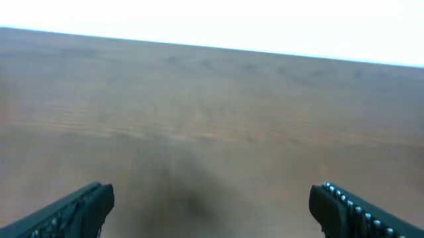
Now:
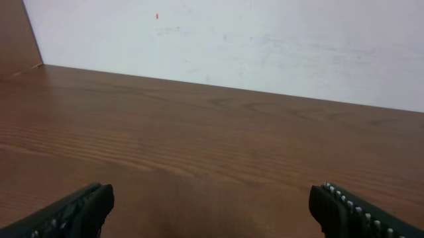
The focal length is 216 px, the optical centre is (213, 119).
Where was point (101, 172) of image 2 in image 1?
[63, 143]
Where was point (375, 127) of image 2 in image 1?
[314, 79]
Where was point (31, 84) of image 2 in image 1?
out of view
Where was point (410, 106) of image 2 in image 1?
[345, 57]
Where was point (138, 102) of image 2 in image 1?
[89, 66]
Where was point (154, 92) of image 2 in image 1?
[105, 54]
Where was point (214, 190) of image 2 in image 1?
[172, 149]
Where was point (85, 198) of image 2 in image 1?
on the gripper
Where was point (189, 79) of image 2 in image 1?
[141, 36]
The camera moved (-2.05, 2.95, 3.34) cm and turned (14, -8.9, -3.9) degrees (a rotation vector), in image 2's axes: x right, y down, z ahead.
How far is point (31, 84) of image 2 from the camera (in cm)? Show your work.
In image 1: out of view, so can't triangulate
Depth ≈ 51.5 cm
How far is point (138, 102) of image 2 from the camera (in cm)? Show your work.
In image 1: (89, 66)
Lens distortion: small
Corrected for the turn = (89, 66) rotated by (-14, 8.9, 3.9) degrees = (135, 115)
Parallax in y = 115 − 102 = 13 px
Pixels from centre = 115 − 119 = -4 px
Depth = (focal length × move down − pixels from centre × move ahead) ÷ parallax = (216 × 2.95 − (-4) × 3.34) ÷ 13 = (637.2 − (-13.36)) ÷ 13 = 650.56 ÷ 13 = 50.0 cm
